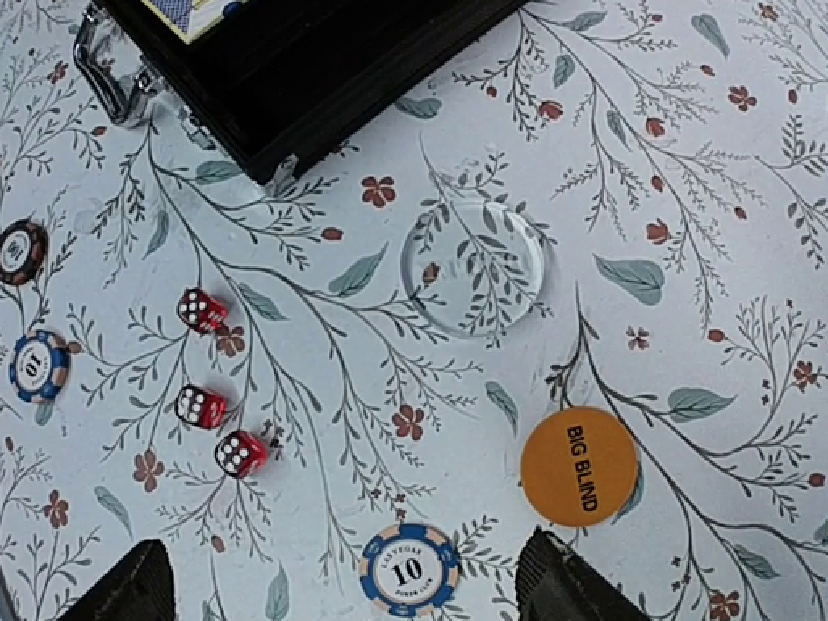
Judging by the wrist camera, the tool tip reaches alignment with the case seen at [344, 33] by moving up.
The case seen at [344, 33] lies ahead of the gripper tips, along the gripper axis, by 23.0 centimetres.
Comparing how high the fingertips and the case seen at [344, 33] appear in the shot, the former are lower.
